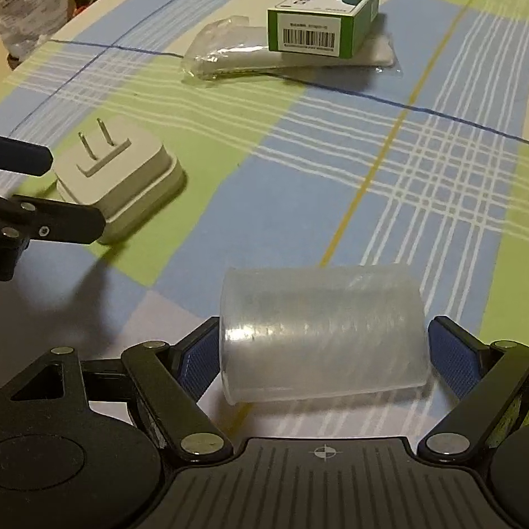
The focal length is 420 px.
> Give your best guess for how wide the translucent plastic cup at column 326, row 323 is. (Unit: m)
0.041 m
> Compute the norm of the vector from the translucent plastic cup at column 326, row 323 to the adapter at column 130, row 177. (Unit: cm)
13.3 cm
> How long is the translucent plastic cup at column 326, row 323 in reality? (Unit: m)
0.060 m
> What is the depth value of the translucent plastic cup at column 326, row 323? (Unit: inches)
4.6 in
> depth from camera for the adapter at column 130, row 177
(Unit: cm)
19.2 cm
